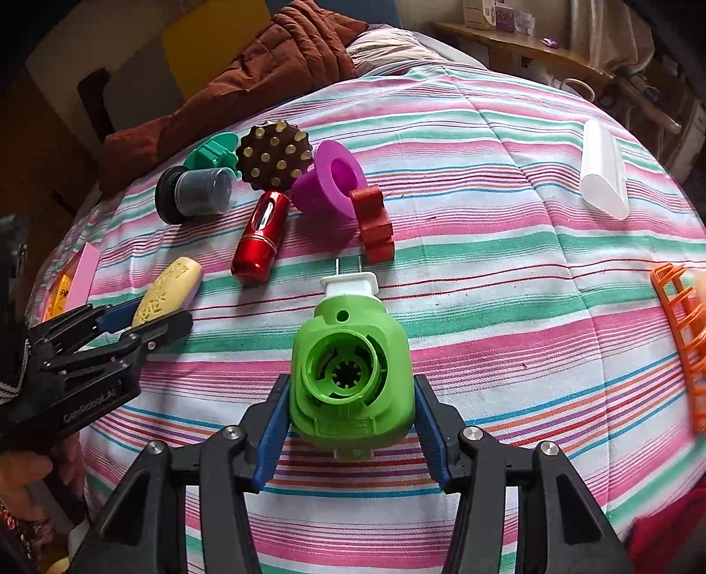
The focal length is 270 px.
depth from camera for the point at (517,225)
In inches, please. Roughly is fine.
6
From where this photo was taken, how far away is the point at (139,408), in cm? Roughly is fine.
14
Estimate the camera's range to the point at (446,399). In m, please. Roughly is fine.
0.12
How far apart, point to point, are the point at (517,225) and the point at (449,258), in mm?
58
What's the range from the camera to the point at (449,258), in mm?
150
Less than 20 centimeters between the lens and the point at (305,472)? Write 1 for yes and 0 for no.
1
